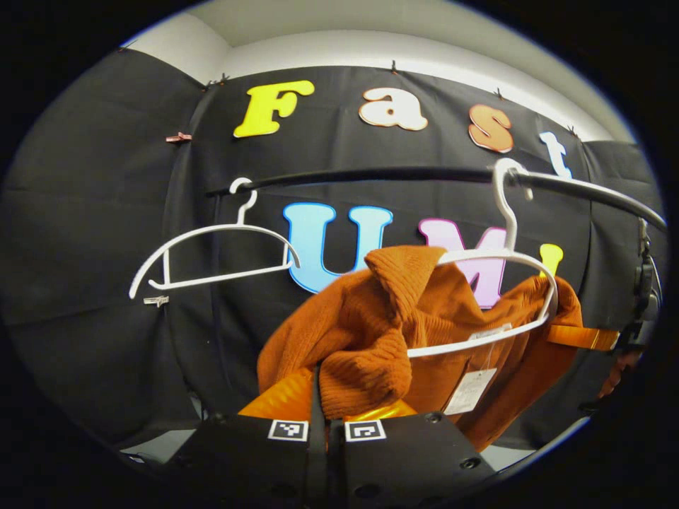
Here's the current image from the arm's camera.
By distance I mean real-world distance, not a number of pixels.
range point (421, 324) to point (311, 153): 70.2 cm
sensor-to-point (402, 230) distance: 68.0 cm
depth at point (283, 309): 73.8 cm
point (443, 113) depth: 62.4 cm
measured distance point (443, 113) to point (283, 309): 101.1 cm
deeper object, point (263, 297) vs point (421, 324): point (263, 297)
